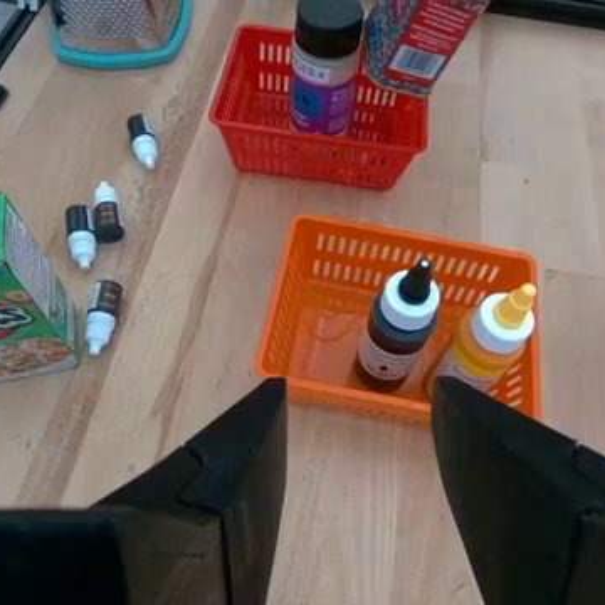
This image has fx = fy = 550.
From the end effector fingertips to the dark bottle seen at x=404, y=328 it is one hundred sixty-three millimetres.
